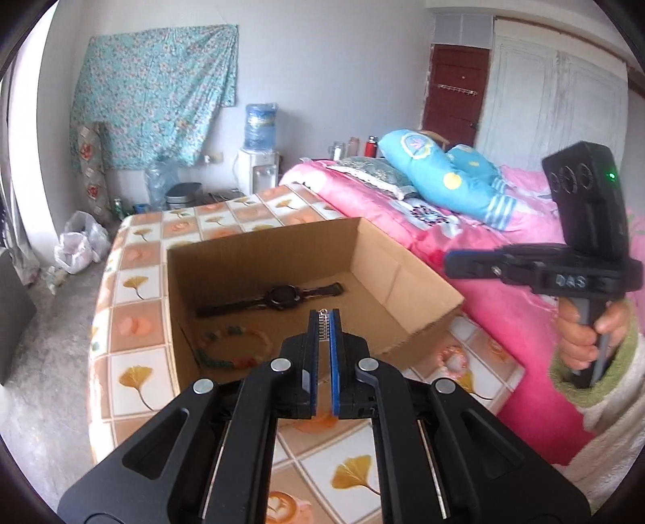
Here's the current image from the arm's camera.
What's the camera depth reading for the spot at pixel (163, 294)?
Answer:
approx. 345 mm
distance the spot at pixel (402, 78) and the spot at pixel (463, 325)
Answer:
approx. 3016 mm
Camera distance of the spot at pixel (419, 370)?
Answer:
approx. 296 mm
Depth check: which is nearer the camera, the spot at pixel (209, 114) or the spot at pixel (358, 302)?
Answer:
the spot at pixel (358, 302)
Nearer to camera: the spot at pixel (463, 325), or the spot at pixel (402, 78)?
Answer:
the spot at pixel (463, 325)
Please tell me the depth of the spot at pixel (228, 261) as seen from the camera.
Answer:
approx. 325 mm
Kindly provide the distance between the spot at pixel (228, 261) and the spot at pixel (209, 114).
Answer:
approx. 1811 mm
